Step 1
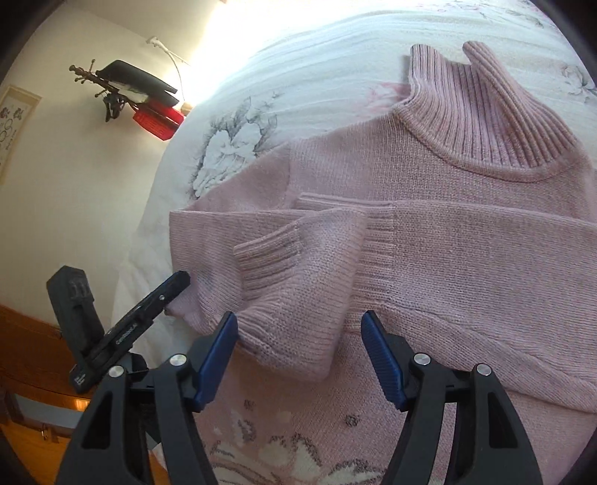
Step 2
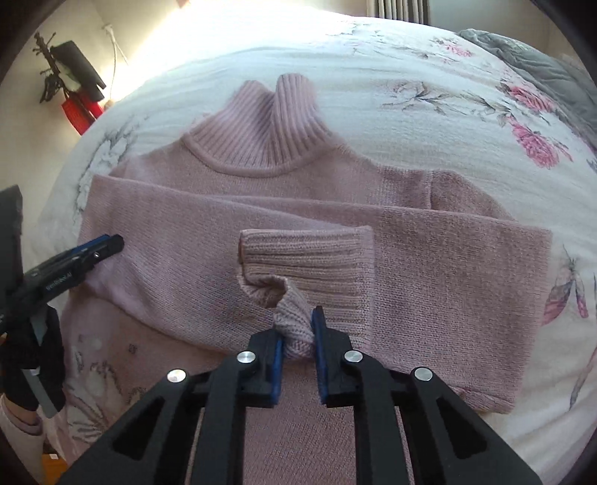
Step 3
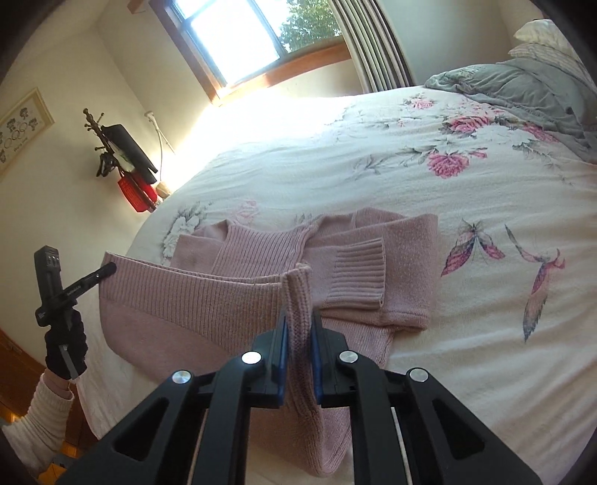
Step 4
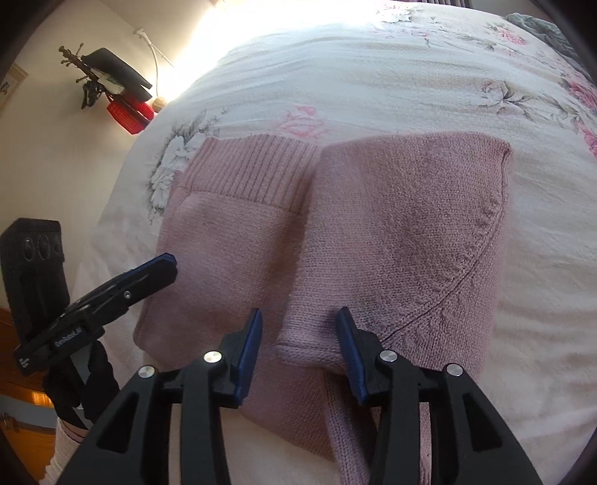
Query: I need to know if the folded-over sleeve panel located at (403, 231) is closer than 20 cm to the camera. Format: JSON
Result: {"estimate": true}
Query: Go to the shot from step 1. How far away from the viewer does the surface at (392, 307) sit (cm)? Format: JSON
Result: {"estimate_cm": 13.3}
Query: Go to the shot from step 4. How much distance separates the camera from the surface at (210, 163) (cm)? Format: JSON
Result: {"estimate_cm": 20.4}
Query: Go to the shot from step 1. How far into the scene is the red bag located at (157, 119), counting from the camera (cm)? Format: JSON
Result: {"estimate_cm": 136.5}
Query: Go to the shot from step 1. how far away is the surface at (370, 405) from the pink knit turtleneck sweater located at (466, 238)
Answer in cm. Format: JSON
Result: {"estimate_cm": 12.6}
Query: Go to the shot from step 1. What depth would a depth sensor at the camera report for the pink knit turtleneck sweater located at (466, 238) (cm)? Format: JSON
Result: {"estimate_cm": 11.6}
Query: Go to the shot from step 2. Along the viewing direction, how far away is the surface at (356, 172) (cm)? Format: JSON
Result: {"estimate_cm": 18.0}
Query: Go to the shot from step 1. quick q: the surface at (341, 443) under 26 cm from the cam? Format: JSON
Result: {"estimate": true}
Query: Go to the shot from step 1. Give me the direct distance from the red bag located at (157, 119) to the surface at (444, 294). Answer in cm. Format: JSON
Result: {"estimate_cm": 208.6}
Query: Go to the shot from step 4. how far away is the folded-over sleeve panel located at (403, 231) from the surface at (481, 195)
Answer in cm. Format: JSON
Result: {"estimate_cm": 5.5}
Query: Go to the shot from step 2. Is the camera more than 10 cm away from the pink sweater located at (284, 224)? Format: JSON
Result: {"estimate": true}
